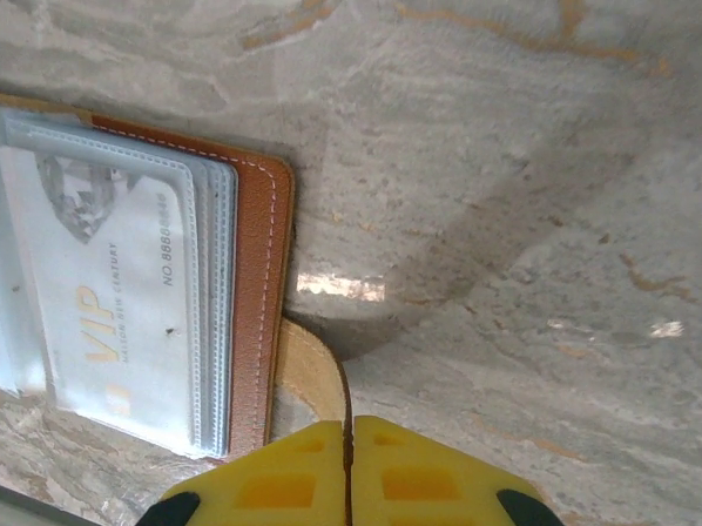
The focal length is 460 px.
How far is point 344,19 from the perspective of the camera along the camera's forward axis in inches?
3.57

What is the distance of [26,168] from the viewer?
0.116 m

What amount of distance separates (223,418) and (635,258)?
112 mm

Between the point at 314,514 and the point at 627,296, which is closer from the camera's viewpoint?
the point at 314,514

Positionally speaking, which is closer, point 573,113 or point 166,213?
point 573,113

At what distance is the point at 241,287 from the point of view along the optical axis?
0.115m

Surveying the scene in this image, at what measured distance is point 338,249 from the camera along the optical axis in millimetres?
110

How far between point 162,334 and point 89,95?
65mm

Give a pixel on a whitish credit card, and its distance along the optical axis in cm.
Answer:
[108, 291], 12.2 cm

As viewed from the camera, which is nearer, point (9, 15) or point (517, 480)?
point (517, 480)

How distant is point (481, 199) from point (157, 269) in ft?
0.260

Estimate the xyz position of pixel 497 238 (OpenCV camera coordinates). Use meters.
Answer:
(0.031, -0.005, 0.097)

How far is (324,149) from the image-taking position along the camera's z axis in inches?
4.01

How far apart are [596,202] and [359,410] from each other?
0.257 ft

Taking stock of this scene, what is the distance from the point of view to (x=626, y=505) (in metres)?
0.110

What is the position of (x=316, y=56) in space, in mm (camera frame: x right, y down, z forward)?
(-7, -43, 95)

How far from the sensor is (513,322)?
0.335 feet

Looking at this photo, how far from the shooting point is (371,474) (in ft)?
0.222
